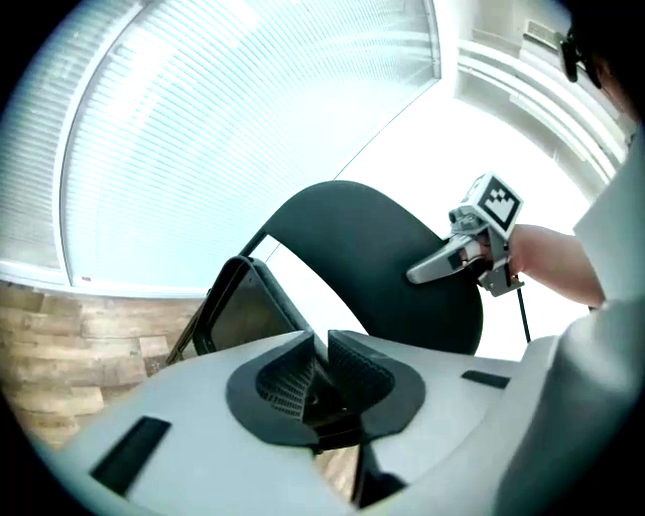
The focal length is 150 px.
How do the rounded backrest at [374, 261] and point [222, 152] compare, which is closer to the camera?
the rounded backrest at [374, 261]
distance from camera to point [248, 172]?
approximately 55.9 cm
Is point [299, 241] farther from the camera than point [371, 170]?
no
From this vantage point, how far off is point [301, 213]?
approximately 27.9 cm
